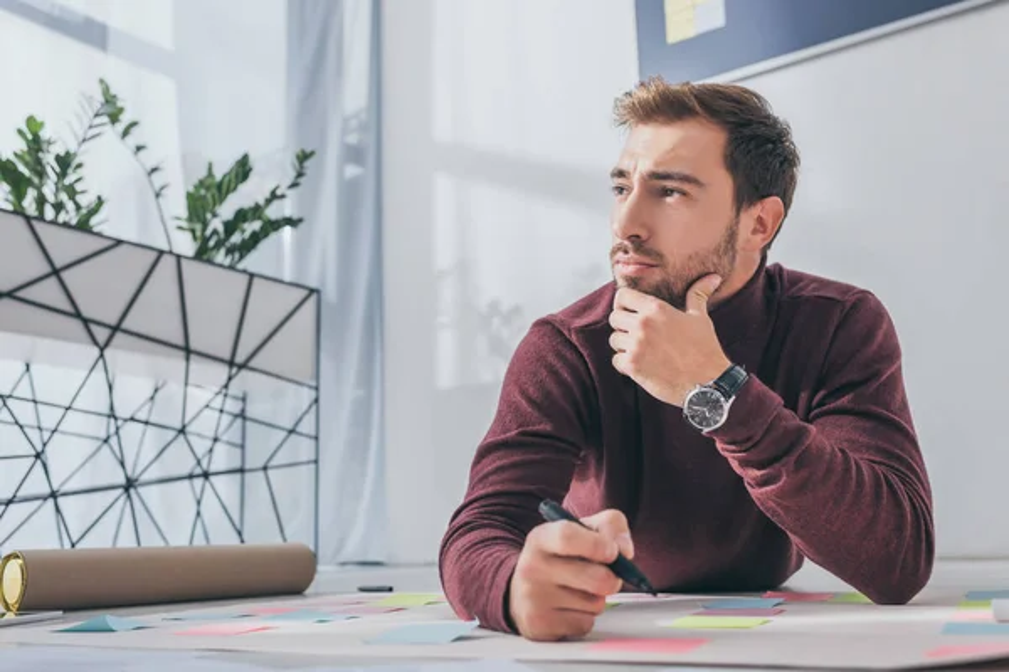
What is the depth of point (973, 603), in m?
1.014
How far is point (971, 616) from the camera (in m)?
0.884
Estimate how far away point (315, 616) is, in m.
1.175
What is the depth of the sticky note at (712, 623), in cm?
87.0
